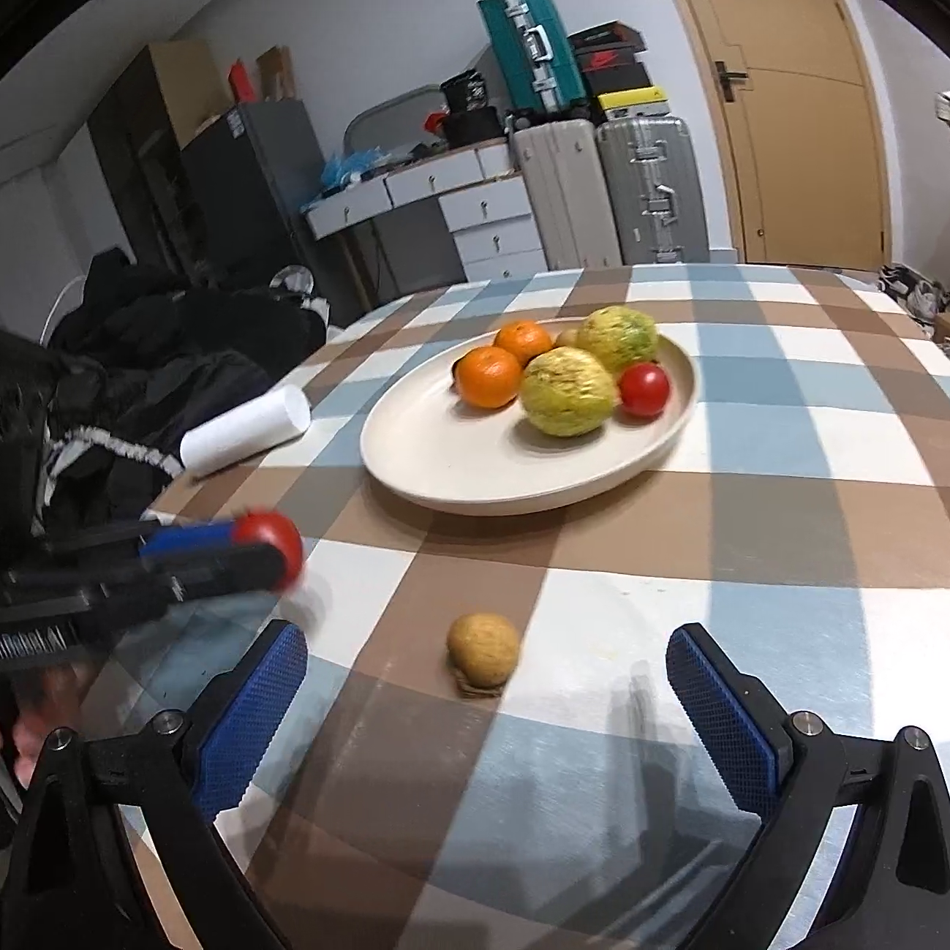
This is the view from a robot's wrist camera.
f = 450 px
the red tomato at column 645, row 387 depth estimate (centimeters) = 22.4
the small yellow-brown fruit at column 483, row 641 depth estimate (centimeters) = 14.4
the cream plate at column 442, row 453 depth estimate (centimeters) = 26.7
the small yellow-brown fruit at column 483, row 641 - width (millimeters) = 24
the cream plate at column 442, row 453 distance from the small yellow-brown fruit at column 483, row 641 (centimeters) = 14.6
